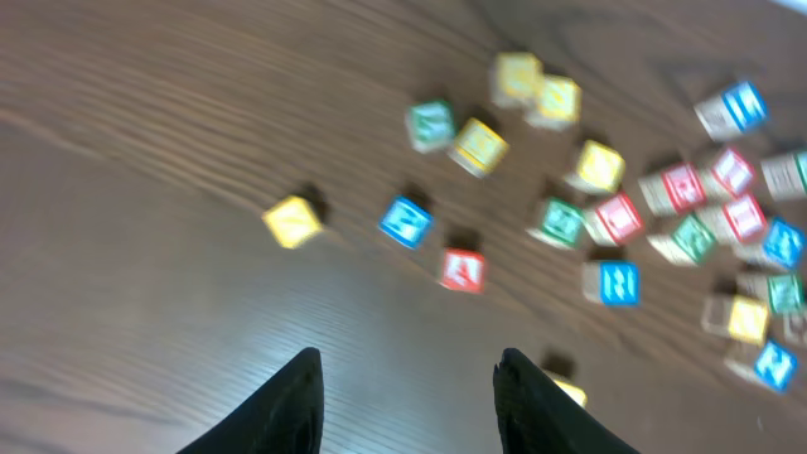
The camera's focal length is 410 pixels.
the blue block @ (618,271) left-right offset from the gripper axis (centimetres; use signs: + is right) = 16.9
the yellow block @ (293,222) lateral side relative to the gripper = left
the blue block @ (618,271) along-axis offset from the gripper tips (centimetres) = 20.6
